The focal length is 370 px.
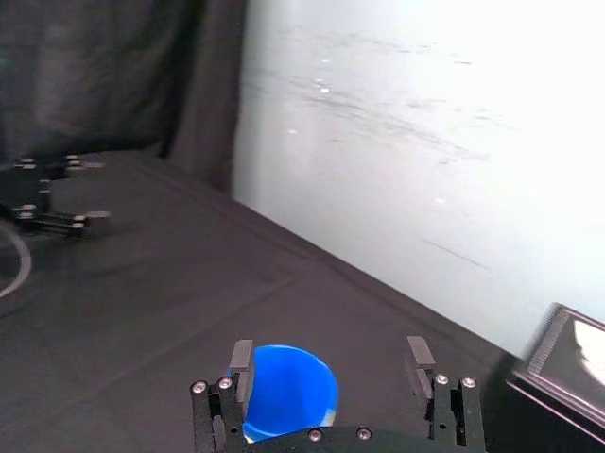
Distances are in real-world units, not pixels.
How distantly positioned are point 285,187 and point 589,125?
25.10 inches

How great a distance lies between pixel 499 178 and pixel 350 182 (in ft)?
1.007

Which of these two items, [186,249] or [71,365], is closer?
[71,365]

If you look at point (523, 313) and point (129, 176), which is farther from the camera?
point (129, 176)

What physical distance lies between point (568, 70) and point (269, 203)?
2.324 ft

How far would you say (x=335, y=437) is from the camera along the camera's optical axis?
4.62 inches

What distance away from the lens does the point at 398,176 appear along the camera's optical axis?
73.2cm

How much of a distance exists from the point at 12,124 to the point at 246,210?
48.4cm

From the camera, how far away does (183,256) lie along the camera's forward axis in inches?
19.72

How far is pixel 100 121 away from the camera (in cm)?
76.9

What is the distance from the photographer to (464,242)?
2.207 feet

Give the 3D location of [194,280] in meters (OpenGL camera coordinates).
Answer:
(-0.138, -0.060, -0.458)

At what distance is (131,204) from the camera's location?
61.2cm

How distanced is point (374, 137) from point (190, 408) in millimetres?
599

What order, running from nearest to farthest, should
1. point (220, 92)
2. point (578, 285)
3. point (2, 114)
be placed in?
point (578, 285), point (2, 114), point (220, 92)

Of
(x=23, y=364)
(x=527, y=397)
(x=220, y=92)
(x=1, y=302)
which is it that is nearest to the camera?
(x=527, y=397)

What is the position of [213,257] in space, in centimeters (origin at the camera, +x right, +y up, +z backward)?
(-12.7, -3.4, -50.7)

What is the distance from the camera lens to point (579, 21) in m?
0.485

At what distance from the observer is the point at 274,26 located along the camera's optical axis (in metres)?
0.843

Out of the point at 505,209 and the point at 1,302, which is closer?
the point at 1,302

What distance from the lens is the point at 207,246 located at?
52.7 centimetres

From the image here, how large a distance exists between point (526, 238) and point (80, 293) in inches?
25.20

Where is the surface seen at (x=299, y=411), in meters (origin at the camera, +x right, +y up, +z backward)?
(-0.005, -0.127, -0.264)
